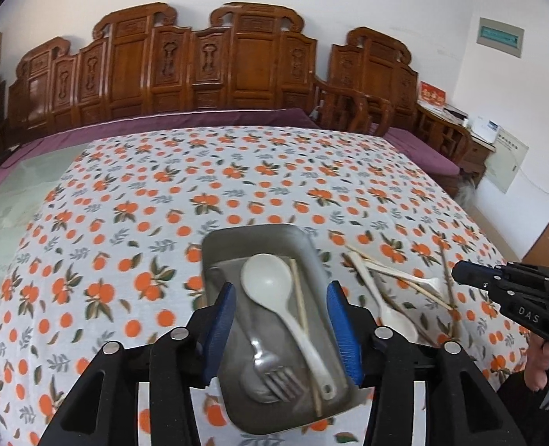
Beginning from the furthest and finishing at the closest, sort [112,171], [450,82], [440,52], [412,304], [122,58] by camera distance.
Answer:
[450,82], [440,52], [122,58], [112,171], [412,304]

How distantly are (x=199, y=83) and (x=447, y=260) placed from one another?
1.31m

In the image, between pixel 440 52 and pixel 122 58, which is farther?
pixel 440 52

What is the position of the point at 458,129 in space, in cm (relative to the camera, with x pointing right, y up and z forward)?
(109.2, 56.5, 103.8)

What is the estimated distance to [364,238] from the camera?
36.4 centimetres

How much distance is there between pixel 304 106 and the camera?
1273 mm

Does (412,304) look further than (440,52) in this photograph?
No

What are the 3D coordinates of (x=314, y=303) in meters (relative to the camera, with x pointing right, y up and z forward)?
(0.046, -0.094, 0.267)

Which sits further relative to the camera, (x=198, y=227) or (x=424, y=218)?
(x=424, y=218)

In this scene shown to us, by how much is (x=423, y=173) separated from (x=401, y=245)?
39.7cm

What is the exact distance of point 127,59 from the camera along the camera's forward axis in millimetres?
902

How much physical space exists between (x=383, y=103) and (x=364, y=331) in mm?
1006

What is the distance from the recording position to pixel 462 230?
0.43 metres

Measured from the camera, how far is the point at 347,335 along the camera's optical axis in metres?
0.08

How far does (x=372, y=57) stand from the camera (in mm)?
1179

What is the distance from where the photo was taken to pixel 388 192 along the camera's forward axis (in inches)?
19.21

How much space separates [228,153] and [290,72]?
3.144 feet

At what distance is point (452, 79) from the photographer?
4.437 feet

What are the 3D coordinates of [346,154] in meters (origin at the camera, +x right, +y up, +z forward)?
(0.193, 0.185, 0.611)

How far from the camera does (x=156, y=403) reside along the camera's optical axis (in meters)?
0.04

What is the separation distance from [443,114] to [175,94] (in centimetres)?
185.6

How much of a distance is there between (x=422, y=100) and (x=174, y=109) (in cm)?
169.0

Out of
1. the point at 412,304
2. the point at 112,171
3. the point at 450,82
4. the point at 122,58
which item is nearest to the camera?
the point at 412,304
